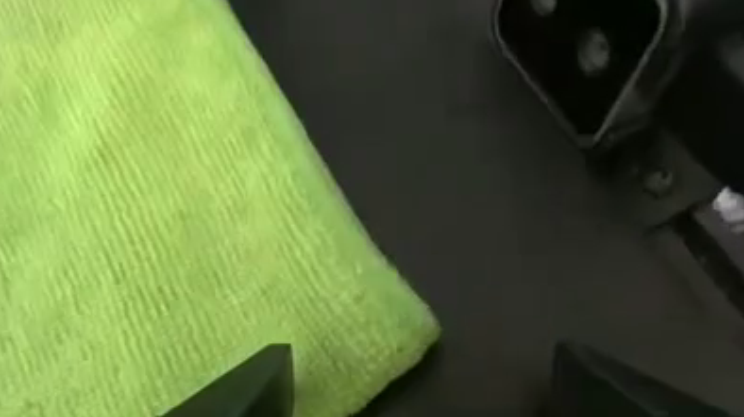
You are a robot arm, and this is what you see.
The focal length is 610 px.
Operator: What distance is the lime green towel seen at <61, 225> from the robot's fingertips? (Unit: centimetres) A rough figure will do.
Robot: 9 centimetres
